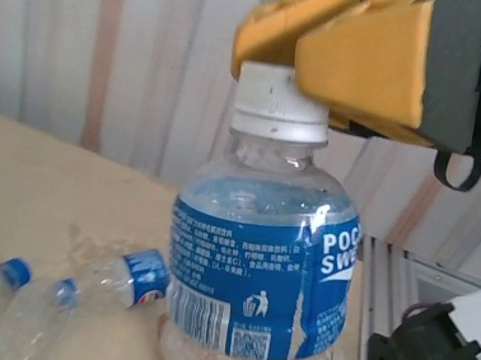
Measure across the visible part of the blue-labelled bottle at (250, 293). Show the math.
Real span ~ 6.1 cm
Edges: (170, 280), (346, 309)
Apparent span = sqrt((346 - 170)**2 + (309 - 280)**2) = 178 px
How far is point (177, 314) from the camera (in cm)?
16.8
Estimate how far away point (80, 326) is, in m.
0.517
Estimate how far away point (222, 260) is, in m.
0.151
